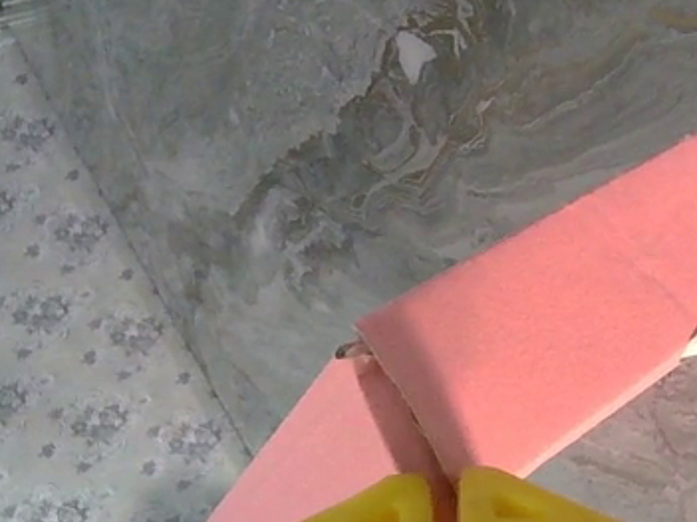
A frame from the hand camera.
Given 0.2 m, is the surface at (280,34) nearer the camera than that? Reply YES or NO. NO
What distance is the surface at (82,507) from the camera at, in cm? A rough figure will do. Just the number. 72
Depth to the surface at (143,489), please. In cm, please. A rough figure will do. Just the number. 73
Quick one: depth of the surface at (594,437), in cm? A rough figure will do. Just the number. 28
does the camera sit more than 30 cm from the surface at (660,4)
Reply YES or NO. NO
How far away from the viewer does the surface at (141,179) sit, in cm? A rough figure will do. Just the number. 64
